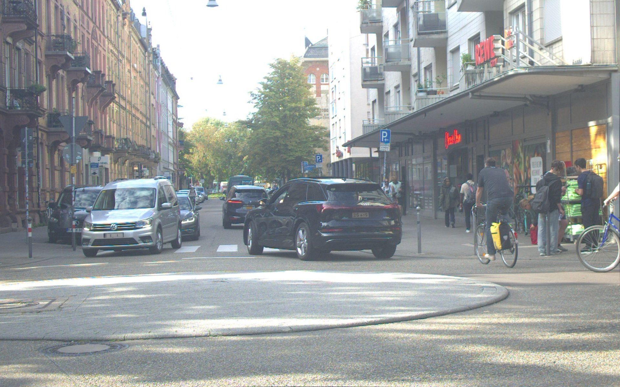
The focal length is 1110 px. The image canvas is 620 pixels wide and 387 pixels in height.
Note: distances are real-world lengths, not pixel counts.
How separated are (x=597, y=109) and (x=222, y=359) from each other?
55.9 ft

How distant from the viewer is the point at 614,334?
395 inches

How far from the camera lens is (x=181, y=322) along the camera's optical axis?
11.1m

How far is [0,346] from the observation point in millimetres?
10170

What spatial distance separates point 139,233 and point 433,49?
2063 cm

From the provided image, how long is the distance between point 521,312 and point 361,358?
3.33m

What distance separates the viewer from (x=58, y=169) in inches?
2018

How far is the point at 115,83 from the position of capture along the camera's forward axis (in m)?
67.8

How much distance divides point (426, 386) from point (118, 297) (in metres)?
6.24

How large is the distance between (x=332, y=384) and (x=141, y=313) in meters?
4.17

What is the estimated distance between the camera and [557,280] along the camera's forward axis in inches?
593

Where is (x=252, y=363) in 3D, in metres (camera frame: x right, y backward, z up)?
(-0.44, -8.80, -1.37)

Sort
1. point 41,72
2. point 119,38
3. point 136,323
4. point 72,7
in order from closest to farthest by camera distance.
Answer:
point 136,323 → point 41,72 → point 72,7 → point 119,38

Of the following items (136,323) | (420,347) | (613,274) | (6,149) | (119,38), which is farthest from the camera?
(119,38)

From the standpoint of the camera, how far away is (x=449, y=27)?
1491 inches

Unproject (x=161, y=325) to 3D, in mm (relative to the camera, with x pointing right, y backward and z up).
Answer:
(-1445, -10900, -1330)

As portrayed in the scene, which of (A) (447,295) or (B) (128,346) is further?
(A) (447,295)

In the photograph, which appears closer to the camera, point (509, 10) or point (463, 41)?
point (509, 10)

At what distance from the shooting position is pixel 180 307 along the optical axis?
12089mm

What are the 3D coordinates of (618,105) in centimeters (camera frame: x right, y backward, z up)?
(641, -2281, 173)

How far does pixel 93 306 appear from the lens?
12.5 meters

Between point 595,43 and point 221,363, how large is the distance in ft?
53.1

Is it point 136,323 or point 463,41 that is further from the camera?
point 463,41
